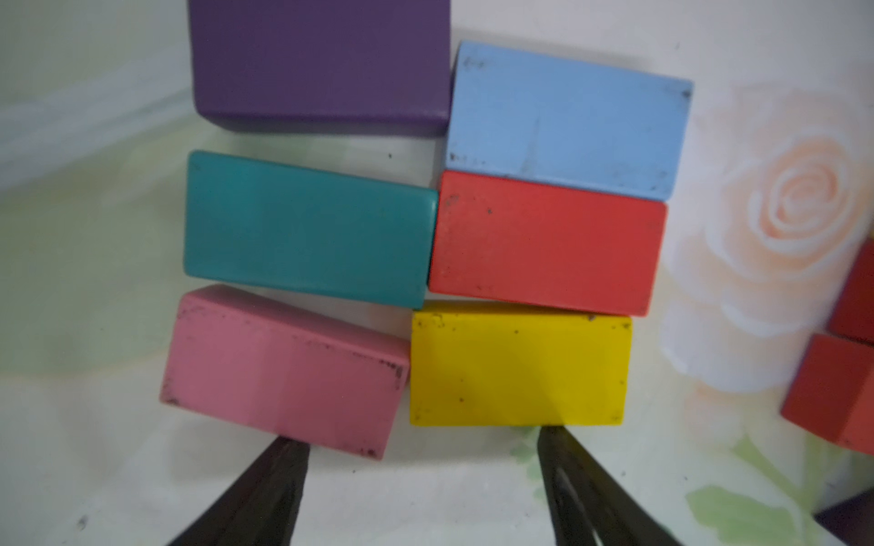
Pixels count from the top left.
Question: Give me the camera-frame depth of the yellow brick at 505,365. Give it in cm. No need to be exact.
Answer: 8 cm

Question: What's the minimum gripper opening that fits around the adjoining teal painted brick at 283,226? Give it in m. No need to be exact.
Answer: 0.03 m

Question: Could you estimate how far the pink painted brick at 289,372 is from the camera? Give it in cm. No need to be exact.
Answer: 8 cm

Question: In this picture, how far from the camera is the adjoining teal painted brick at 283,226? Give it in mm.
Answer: 74 mm

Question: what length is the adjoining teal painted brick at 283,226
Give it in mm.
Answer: 59 mm

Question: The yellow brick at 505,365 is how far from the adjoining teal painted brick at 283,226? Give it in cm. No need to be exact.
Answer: 7 cm

